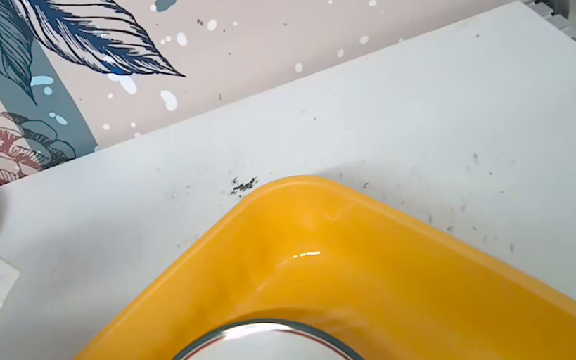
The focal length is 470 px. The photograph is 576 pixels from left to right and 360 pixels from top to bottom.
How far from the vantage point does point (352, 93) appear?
1.771 ft

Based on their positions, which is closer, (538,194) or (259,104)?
(538,194)

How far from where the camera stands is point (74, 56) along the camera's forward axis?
517 millimetres

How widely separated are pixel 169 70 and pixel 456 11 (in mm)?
334

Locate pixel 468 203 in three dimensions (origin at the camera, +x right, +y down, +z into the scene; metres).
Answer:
(0.134, 0.016, 0.415)

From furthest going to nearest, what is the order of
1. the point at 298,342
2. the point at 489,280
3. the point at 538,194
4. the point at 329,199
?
the point at 538,194, the point at 329,199, the point at 298,342, the point at 489,280

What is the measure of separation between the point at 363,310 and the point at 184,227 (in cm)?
18.8

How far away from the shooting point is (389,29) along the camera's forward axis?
58.7 cm

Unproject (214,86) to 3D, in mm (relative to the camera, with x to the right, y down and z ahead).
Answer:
(-95, -109, 581)

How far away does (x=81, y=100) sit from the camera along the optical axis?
552 millimetres

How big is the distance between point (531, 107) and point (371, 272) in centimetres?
21.7

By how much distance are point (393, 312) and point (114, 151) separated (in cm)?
38.1

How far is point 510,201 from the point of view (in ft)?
1.344

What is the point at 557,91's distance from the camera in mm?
477

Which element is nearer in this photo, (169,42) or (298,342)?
(298,342)

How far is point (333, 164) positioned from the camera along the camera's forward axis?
0.474 metres

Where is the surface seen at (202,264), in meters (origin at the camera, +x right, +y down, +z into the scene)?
(-0.065, 0.058, 0.344)

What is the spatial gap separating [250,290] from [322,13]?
32.1cm

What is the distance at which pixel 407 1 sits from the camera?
57.1 cm

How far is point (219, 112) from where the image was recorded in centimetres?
57.3

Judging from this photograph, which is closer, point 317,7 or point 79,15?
point 79,15

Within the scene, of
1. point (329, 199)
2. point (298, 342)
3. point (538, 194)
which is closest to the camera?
point (298, 342)

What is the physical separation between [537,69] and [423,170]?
0.152 meters
